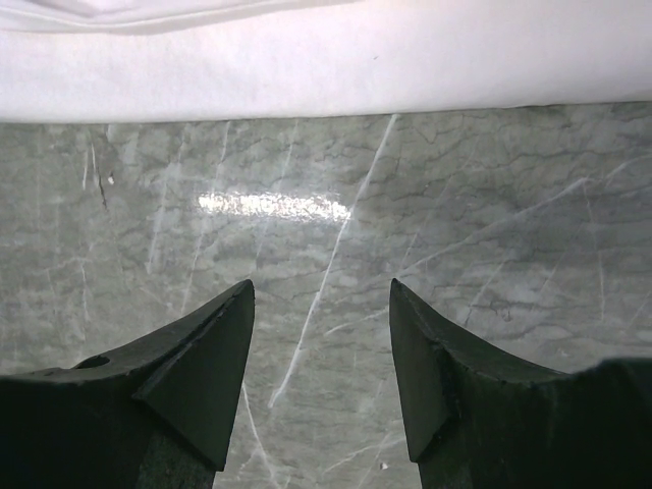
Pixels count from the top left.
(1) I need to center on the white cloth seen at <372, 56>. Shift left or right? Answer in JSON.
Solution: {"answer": "right"}
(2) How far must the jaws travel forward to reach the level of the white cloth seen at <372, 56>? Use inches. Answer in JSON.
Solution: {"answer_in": 3}
